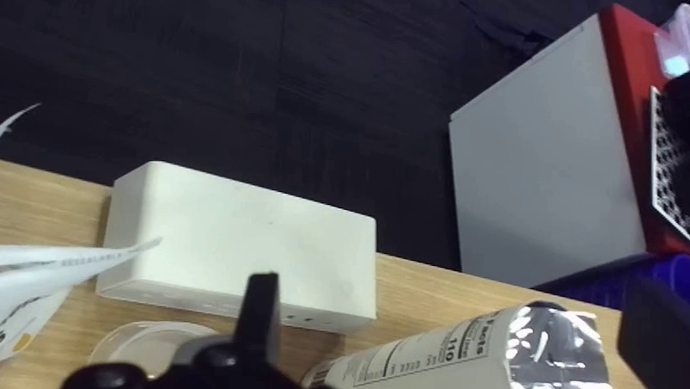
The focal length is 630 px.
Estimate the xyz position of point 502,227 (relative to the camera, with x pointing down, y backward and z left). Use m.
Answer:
(0.084, -1.597, -0.398)

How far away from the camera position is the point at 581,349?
30.3 cm

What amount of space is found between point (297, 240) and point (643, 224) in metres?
1.000

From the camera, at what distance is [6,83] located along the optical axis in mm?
1273

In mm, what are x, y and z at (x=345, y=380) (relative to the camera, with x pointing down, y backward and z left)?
(111, -372, 0)

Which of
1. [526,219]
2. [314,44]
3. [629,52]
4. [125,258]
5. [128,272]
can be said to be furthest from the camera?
[314,44]

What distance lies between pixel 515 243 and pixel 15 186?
131.5 centimetres

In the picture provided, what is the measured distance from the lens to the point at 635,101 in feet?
4.268

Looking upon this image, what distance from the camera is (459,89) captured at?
2.060 m

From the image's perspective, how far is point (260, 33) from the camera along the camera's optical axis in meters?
1.691

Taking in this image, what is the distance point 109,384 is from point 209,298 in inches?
11.01

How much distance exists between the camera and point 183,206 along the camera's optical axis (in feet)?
1.234

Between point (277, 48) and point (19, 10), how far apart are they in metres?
0.621

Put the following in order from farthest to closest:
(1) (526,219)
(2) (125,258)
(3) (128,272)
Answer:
(1) (526,219), (3) (128,272), (2) (125,258)

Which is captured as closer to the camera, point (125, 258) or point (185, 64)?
point (125, 258)

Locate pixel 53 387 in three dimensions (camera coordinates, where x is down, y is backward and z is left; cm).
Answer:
(11.0, -35.4, 16.6)

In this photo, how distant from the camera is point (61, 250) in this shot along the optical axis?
0.721 ft

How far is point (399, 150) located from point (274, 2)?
0.537m

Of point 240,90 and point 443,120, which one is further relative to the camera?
point 443,120

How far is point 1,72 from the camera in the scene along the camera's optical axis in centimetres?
127.4

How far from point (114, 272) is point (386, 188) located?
1.401 metres

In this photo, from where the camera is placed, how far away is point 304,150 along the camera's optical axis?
163.1cm

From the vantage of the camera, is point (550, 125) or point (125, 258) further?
point (550, 125)
